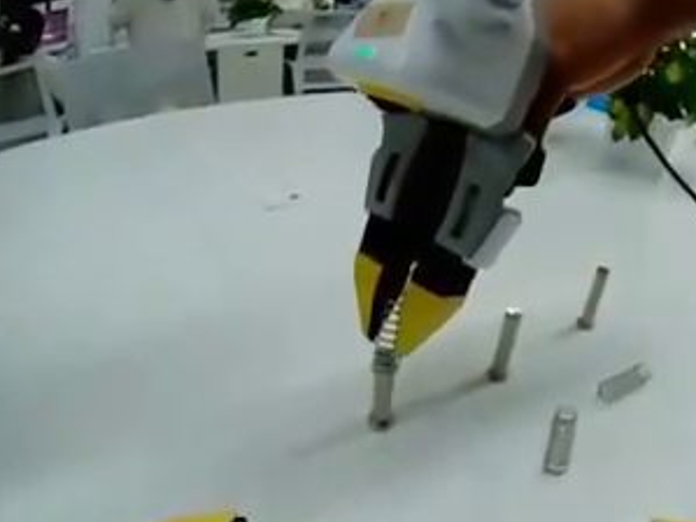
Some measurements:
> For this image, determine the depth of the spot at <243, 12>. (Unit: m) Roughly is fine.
3.27 meters
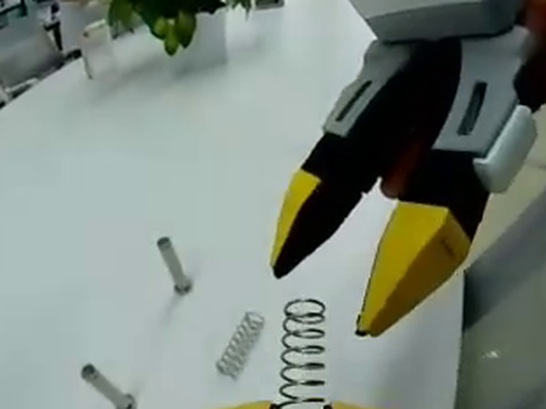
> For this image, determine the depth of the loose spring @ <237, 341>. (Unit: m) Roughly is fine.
0.26 meters
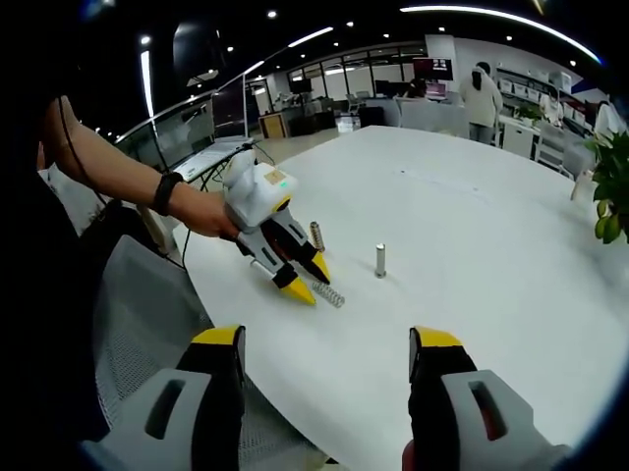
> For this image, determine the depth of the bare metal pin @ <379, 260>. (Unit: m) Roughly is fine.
0.27 meters
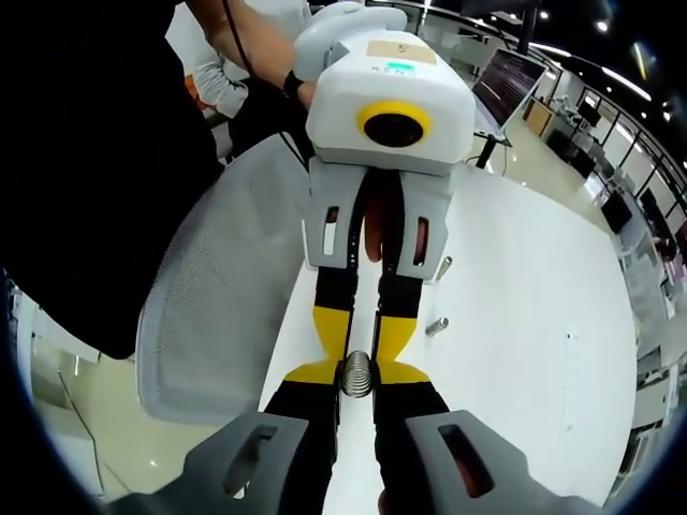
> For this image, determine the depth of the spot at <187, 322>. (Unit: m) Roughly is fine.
0.22 meters
